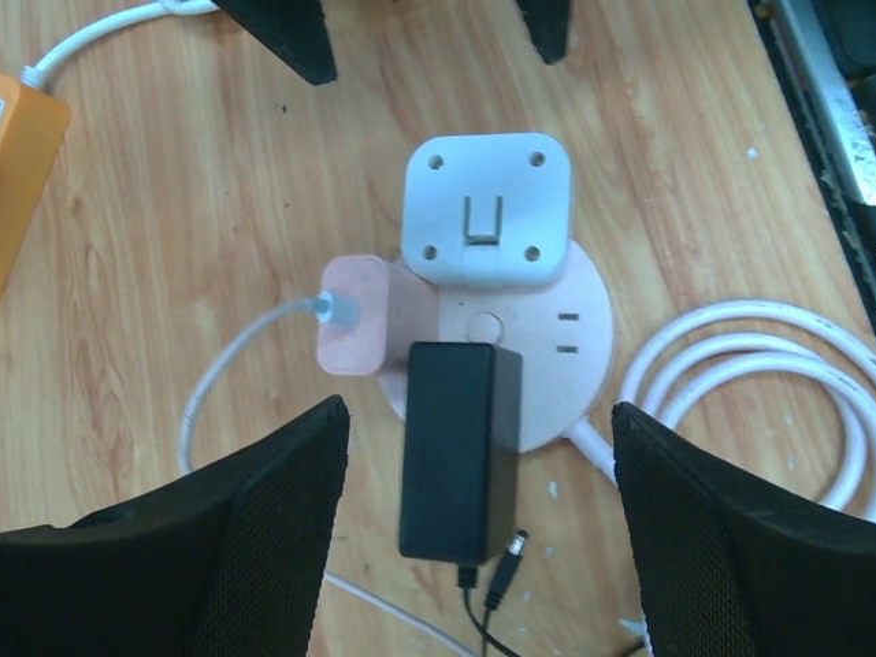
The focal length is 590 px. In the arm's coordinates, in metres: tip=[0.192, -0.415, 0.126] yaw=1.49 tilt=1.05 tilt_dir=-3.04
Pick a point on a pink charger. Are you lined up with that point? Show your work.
Pink charger: at (362, 349)
Going straight down, the gripper lands at: (543, 415)
Error right in the picture ≈ -0.055 m
Error up in the picture ≈ 0.021 m
Picture right, in the arm's axes = (cos(yaw), sin(yaw)) = (cos(1.49), sin(1.49)) = (0.081, 0.997)
Picture up, in the arm's axes = (-sin(yaw), cos(yaw)) = (-0.997, 0.081)
Move = error right × picture right + error up × picture up = -0.055 × (0.081, 0.997) + 0.021 × (-0.997, 0.081) = (-0.025, -0.053) m
Target = tip + move = (0.192, -0.415) + (-0.025, -0.053) = (0.167, -0.468) m
Length of the move = √((-0.025)² + (-0.053)²) = 0.059 m
Lined up (within 0.02 m)? 0.059 ≥ 0.02, so no
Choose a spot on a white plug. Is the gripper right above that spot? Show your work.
White plug: at (487, 181)
Going straight down, the gripper lands at: (543, 415)
Error right in the picture ≈ -0.017 m
Error up in the picture ≈ 0.088 m
Picture right, in the arm's axes = (cos(yaw), sin(yaw)) = (cos(1.49), sin(1.49)) = (0.081, 0.997)
Picture up, in the arm's axes = (-sin(yaw), cos(yaw)) = (-0.997, 0.081)
Move = error right × picture right + error up × picture up = -0.017 × (0.081, 0.997) + 0.088 × (-0.997, 0.081) = (-0.089, -0.010) m
Target = tip + move = (0.192, -0.415) + (-0.089, -0.010) = (0.103, -0.425) m
Length of the move = √((-0.089)² + (-0.010)²) = 0.090 m
Lined up (within 0.02 m)? 0.090 ≥ 0.02, so no
